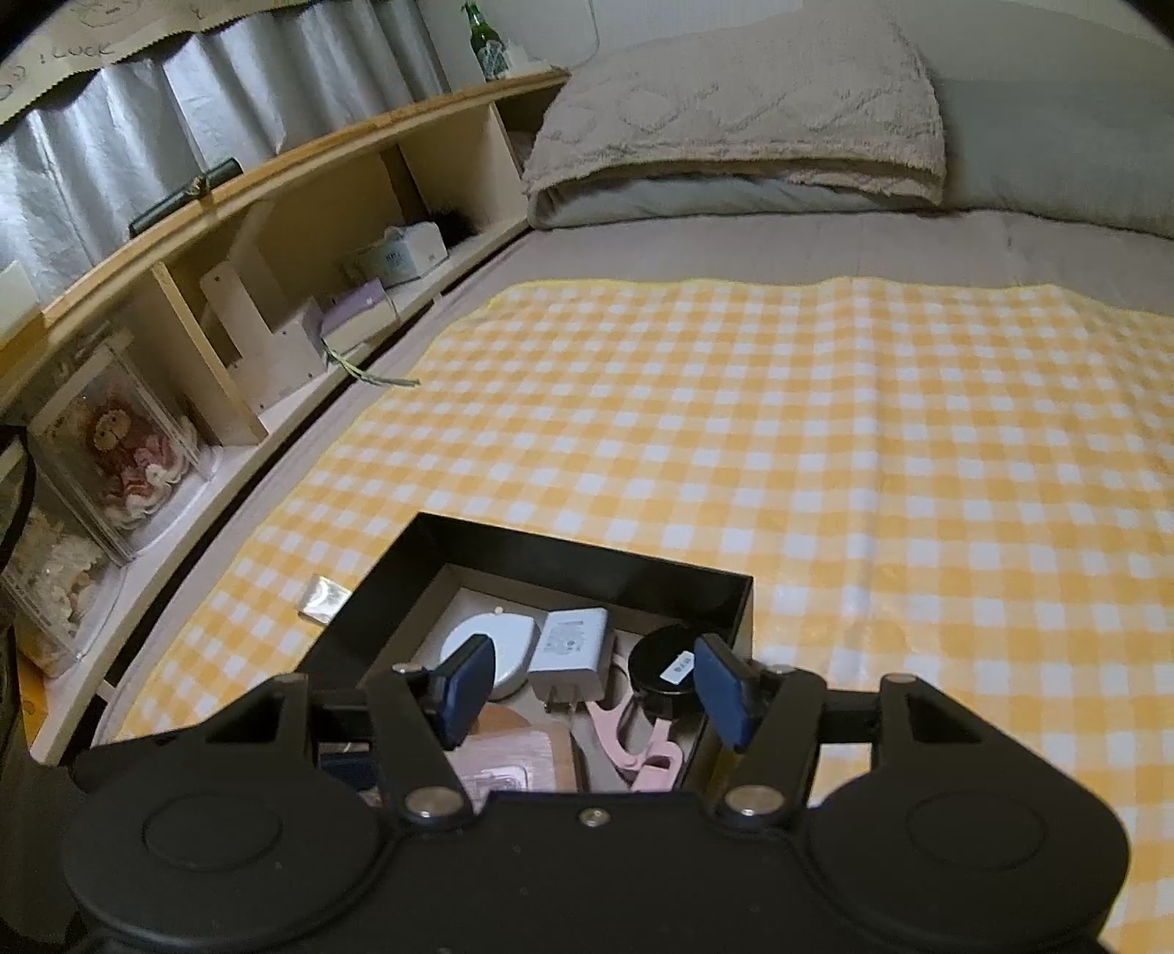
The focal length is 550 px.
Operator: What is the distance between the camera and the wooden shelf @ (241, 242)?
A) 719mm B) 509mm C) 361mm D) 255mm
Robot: B
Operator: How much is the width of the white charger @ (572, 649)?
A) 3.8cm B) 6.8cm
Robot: A
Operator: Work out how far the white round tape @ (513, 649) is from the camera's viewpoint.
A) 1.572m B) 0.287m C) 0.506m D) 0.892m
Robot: B
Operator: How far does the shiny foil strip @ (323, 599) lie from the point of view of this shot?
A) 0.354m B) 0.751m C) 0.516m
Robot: A
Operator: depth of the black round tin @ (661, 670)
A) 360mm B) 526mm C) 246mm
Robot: C
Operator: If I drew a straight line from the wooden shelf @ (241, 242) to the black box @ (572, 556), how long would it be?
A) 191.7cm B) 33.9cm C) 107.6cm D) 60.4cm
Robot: D
